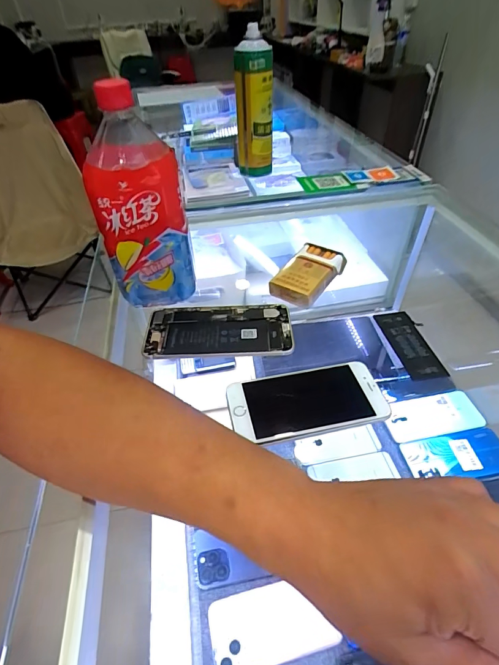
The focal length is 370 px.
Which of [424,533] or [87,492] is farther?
[87,492]

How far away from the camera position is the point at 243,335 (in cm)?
39.1

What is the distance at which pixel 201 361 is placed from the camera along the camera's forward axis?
0.698 metres

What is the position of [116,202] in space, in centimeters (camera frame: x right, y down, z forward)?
(-12.6, -12.3, 34.9)

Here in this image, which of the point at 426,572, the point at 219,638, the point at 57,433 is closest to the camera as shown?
the point at 426,572

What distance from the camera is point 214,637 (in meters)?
0.421

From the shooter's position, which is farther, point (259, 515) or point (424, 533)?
point (259, 515)

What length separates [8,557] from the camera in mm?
1084

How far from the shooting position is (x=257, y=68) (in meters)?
0.605

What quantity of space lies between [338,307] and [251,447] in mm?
645

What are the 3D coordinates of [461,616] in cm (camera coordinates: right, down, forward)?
(9.4, 12.6, 16.3)

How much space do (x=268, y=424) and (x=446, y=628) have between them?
169 mm

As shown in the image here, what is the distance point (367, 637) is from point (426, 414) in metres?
0.511

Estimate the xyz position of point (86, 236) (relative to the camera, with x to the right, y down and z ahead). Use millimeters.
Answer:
(-773, -457, 1745)

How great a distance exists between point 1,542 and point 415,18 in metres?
2.963

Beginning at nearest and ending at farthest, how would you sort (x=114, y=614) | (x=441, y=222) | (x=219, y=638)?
1. (x=219, y=638)
2. (x=441, y=222)
3. (x=114, y=614)

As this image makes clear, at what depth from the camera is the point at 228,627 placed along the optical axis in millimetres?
426

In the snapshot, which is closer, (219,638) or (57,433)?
(57,433)

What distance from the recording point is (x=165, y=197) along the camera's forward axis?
353mm

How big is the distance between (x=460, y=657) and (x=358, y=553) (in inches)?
2.63

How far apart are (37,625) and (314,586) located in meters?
1.199

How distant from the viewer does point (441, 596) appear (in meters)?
0.166

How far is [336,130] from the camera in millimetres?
1648
